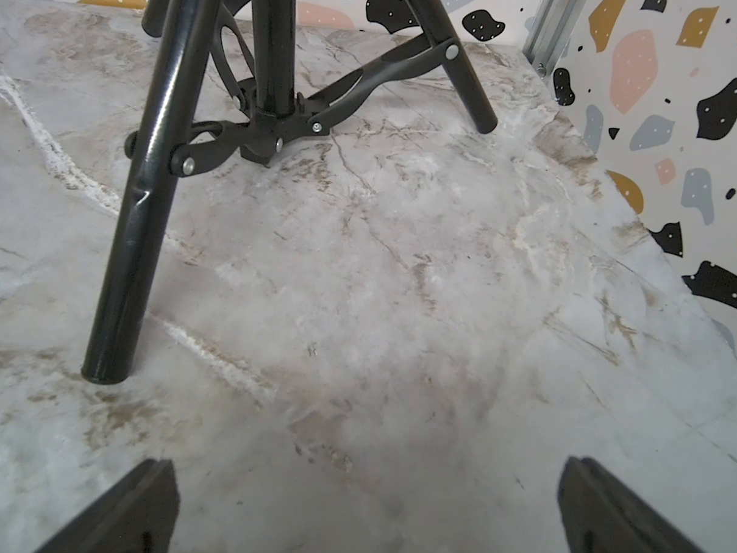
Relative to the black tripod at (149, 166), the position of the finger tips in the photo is lower.
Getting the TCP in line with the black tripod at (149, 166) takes 3.1 in to the left and 1.8 in up.
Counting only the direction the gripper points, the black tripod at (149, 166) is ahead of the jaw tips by 3.0 in.
